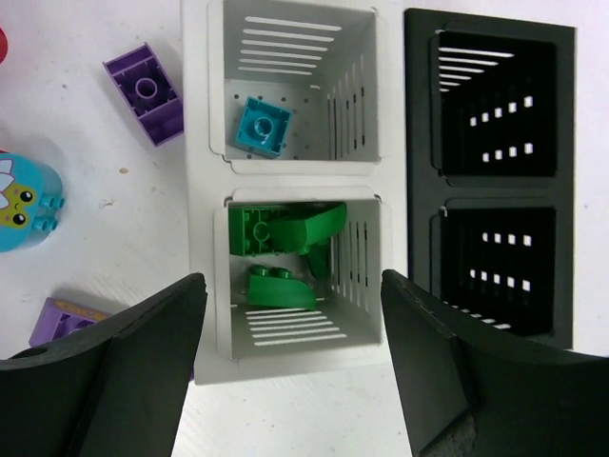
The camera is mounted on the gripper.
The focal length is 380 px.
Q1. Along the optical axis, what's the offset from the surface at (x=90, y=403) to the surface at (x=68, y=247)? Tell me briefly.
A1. by 0.201 m

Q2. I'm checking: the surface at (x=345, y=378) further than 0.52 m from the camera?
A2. nope

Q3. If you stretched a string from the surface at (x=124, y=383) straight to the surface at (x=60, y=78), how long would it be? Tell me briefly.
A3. About 0.268 m apart.

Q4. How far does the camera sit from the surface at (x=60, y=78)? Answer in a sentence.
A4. I'd estimate 0.265 m.

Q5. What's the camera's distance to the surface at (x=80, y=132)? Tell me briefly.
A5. About 0.270 m.

